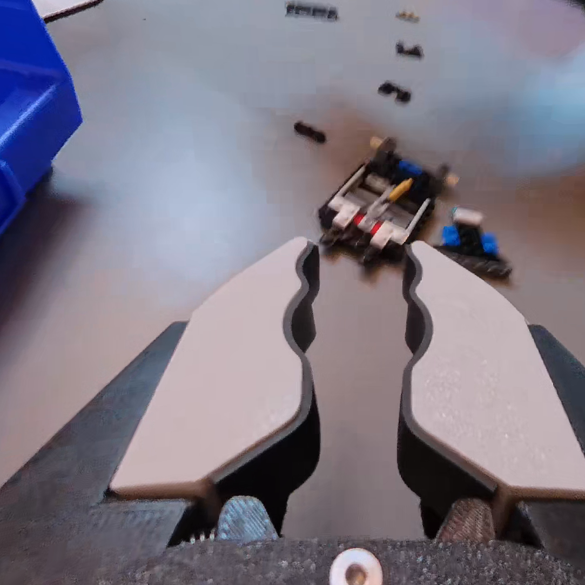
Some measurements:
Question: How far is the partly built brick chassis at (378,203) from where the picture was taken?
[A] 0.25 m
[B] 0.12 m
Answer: [A] 0.25 m

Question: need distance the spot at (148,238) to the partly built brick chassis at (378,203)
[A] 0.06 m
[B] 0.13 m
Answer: [B] 0.13 m

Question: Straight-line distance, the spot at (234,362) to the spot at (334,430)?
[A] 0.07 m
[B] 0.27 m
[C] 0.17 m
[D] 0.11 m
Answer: [D] 0.11 m

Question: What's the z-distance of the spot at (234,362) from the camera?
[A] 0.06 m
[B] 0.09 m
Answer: [B] 0.09 m

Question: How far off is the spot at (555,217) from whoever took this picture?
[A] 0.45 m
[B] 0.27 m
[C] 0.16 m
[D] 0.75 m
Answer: [B] 0.27 m

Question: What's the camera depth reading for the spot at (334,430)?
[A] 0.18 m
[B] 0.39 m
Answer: [A] 0.18 m

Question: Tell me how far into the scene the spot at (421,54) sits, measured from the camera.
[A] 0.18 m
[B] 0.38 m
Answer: [B] 0.38 m

